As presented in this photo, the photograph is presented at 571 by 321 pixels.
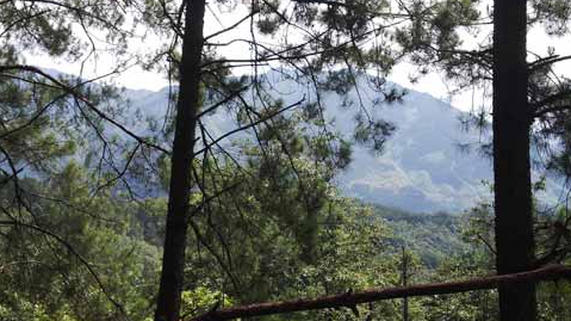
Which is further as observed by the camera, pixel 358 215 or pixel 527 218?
pixel 358 215

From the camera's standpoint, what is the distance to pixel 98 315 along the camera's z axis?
559cm

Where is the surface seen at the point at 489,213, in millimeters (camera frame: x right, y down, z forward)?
(8060, 2071, 21664)

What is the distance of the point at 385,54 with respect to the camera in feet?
16.0

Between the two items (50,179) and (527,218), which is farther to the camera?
(50,179)

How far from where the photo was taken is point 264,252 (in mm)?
5707

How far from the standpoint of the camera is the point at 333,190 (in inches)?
229

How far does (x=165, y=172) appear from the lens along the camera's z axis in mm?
5421

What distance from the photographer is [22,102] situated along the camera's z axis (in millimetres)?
5846

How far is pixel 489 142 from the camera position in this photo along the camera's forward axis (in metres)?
4.99

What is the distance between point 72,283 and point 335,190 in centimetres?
274

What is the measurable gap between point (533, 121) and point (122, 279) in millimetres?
21454

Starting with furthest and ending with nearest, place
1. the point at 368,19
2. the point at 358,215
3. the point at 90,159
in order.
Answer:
1. the point at 358,215
2. the point at 90,159
3. the point at 368,19

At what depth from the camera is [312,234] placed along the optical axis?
5.82m

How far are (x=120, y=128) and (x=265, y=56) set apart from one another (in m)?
1.37

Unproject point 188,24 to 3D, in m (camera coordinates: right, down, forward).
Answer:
(-0.81, -1.14, 4.58)

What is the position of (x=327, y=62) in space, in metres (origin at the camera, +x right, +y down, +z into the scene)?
(0.37, -0.86, 4.80)

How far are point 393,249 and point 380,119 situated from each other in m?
25.5

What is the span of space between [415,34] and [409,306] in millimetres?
19271

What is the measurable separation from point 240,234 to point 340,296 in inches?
229

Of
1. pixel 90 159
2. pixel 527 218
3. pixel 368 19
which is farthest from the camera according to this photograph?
pixel 90 159

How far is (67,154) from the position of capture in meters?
6.78
